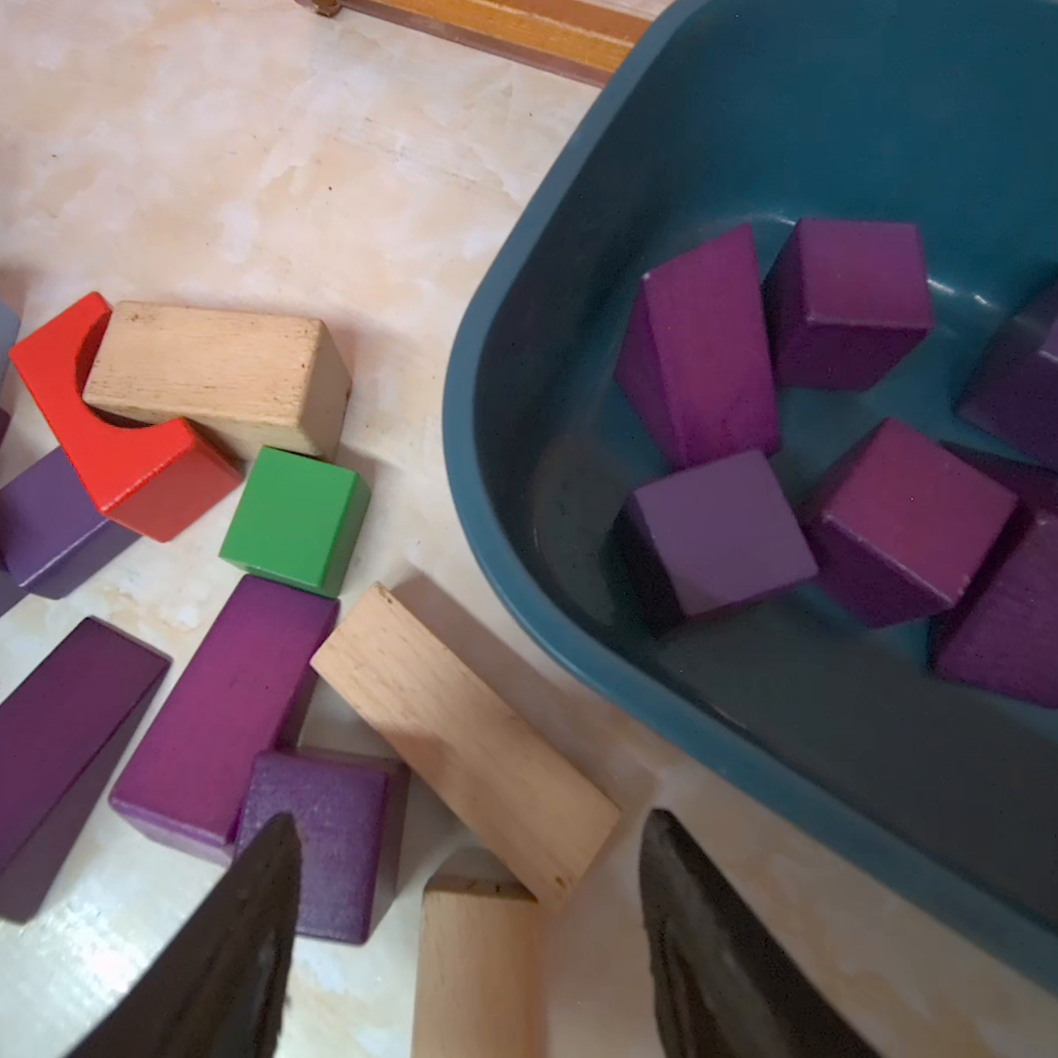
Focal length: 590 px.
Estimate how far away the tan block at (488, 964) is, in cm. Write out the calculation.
Actual size ≈ 2.6 cm
Endpoints: (418, 963), (544, 965)
Apparent size = sqrt((544 - 418)^2 + (965 - 963)^2) = 126 px
Depth = focal length * actual size / apparent size = 590 * 2.6 / 126 = 12.2 cm
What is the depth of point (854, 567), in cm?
13.2
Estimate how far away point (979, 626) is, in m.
0.133
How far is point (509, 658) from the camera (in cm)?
15.4
